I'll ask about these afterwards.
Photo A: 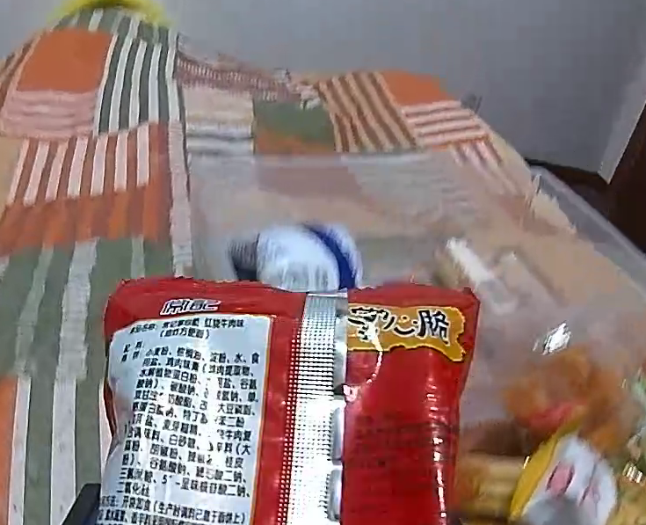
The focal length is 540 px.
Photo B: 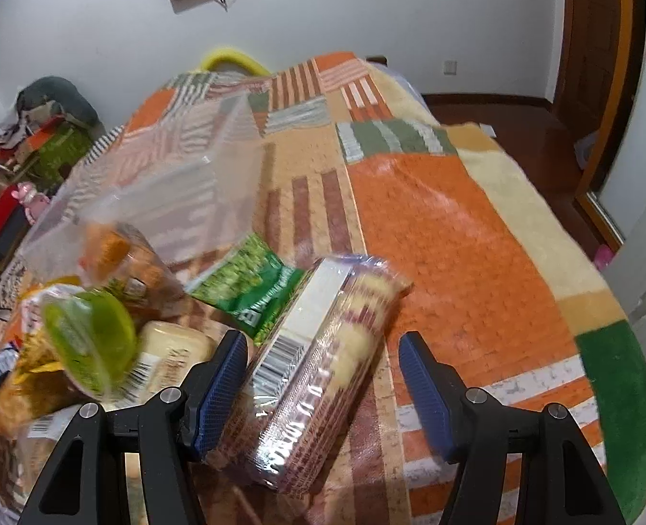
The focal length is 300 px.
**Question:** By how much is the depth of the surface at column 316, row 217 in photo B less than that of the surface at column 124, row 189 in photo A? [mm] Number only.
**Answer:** 304

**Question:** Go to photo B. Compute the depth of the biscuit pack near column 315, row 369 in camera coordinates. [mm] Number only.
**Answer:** 94

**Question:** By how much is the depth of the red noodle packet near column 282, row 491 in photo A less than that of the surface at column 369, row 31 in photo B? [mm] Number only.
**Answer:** 1104

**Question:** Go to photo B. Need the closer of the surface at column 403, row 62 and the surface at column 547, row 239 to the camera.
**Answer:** surface at column 547, row 239

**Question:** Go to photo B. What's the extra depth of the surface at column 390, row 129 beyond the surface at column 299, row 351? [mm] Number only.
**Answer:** 151

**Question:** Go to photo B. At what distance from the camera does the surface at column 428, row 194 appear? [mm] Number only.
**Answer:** 194

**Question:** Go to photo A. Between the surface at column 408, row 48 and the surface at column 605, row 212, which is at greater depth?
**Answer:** surface at column 605, row 212

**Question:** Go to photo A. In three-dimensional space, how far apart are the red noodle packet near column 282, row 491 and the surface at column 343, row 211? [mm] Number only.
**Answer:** 462

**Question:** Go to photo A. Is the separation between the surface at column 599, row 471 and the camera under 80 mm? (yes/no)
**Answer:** No

